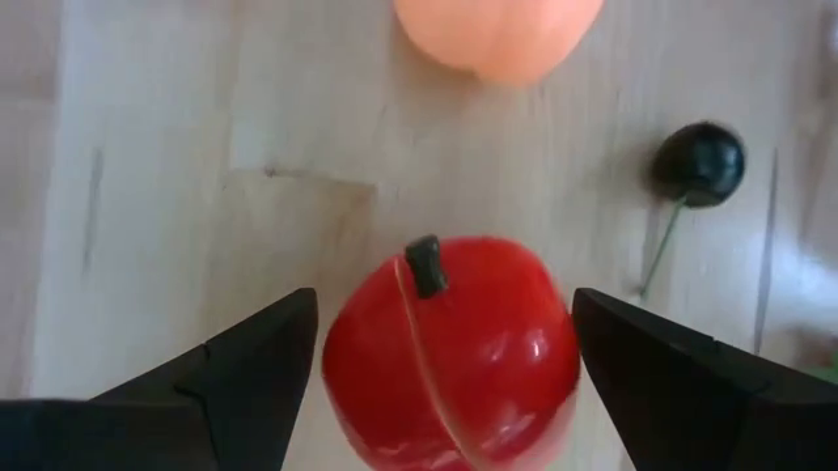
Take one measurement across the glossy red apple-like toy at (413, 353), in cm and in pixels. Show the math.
Physical span: about 5.6 cm
Opposite edges: (324, 353), (578, 353)
Span in pixels = 578 - 324 = 254 px
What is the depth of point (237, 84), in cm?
12.2
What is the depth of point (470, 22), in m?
0.097
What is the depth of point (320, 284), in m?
0.125
